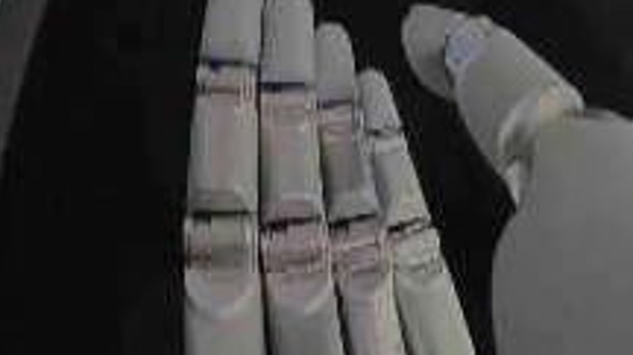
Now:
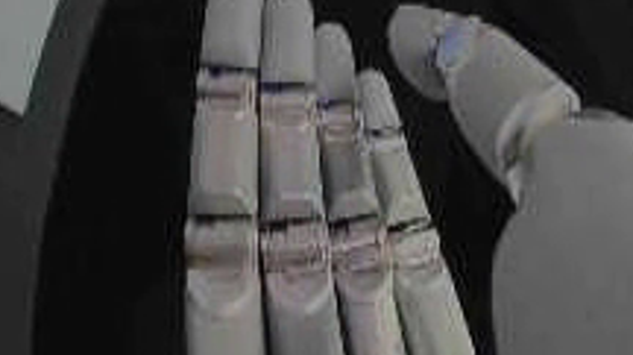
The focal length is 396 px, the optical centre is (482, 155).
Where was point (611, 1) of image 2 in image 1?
out of view
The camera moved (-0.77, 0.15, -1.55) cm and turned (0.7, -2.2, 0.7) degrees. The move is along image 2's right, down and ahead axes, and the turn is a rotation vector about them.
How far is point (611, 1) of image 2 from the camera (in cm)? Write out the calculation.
Same point in image 1: out of view, so can't triangulate
Depth by eye ~ 76.8 cm
